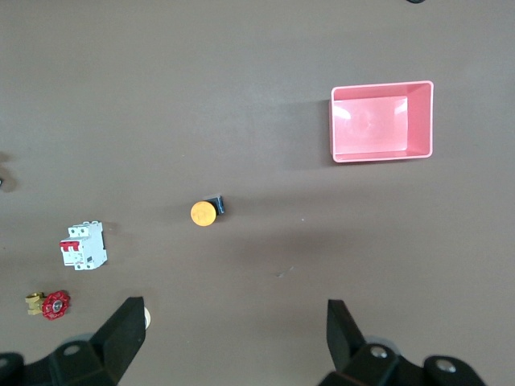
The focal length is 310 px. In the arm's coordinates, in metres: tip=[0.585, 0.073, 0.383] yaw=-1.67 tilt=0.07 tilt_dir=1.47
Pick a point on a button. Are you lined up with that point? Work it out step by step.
Button: at (205, 212)
Where the gripper would land: (266, 202)
Offset right in the image ≈ -0.091 m
Offset up in the image ≈ -0.004 m
Image right, in the arm's axes = (cos(yaw), sin(yaw)) = (cos(-1.67), sin(-1.67)) = (-0.099, -0.995)
Image up, in the arm's axes = (-sin(yaw), cos(yaw)) = (0.995, -0.099)
Move = offset right · image right + offset up · image up = -0.091 · (-0.099, -0.995) + (-0.004) · (0.995, -0.099) = (0.005, 0.091) m
New position = tip + move = (0.585, 0.073) + (0.005, 0.091) = (0.590, 0.164) m
Distance to move = √(0.005² + 0.091²) = 0.091 m
Lined up (within 0.02 m)? 0.091 ≥ 0.02, so no
